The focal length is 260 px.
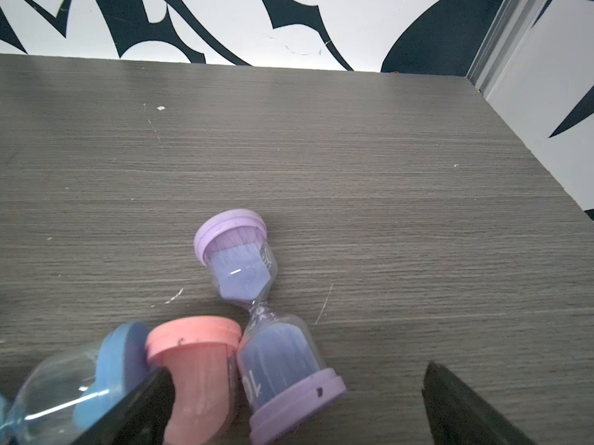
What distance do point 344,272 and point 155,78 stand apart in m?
0.348

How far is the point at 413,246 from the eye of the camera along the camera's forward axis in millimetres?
198

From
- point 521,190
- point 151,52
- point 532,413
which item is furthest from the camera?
point 151,52

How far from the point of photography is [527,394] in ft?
0.455

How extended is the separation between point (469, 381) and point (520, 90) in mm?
397

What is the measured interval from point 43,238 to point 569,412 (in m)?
0.339

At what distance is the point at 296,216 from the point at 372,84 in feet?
0.873

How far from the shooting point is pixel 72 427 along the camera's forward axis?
105 millimetres

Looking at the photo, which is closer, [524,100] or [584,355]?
[584,355]

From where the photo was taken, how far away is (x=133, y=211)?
0.684 ft

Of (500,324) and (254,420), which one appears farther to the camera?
(500,324)

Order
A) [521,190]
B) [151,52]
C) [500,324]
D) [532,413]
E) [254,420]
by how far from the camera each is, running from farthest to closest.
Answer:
[151,52], [521,190], [500,324], [532,413], [254,420]

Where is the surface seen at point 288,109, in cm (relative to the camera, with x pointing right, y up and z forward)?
(-1.0, 12.6, 31.9)

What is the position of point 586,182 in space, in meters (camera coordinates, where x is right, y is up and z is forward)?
(0.317, 0.041, 0.273)

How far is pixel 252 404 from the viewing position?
111 millimetres

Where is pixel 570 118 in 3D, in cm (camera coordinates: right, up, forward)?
(31.6, 11.2, 28.9)

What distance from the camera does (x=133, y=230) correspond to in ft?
0.648

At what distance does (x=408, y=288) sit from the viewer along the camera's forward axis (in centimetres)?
17.6

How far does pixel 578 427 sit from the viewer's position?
13.0 cm

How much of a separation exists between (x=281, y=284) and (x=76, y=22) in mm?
437

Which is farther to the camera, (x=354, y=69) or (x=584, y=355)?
(x=354, y=69)

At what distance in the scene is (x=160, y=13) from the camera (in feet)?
1.163

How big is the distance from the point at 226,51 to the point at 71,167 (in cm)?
25.4
